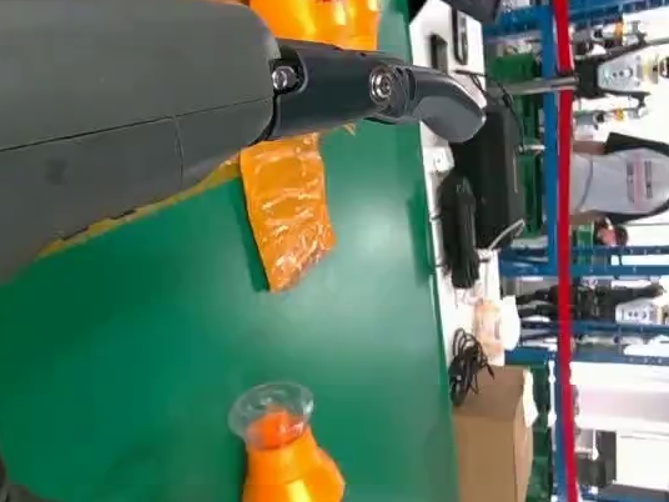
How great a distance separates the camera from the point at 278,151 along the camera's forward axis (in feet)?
1.39

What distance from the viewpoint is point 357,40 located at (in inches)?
16.90

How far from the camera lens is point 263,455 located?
353mm

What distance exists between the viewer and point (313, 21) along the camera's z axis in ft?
1.16

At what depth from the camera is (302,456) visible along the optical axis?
360 millimetres
